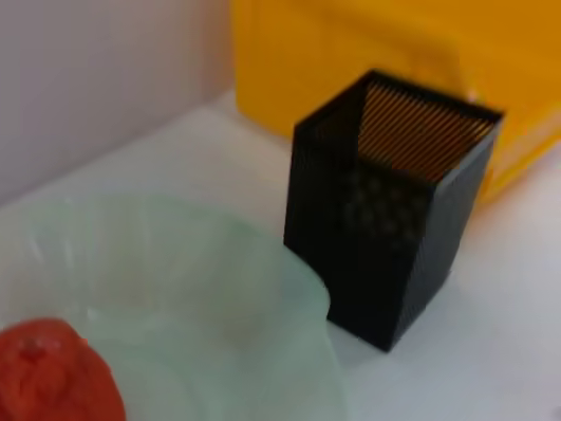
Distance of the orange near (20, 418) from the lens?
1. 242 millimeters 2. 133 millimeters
1
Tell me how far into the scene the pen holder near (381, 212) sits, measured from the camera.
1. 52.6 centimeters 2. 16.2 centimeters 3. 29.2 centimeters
3
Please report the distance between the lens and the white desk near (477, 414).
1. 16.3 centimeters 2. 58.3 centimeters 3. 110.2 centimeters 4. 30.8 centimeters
4
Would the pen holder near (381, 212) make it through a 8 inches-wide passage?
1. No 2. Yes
2
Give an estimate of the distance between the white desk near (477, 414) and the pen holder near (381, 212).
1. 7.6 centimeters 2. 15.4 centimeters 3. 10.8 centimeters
3
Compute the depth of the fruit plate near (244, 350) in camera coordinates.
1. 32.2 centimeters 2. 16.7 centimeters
1
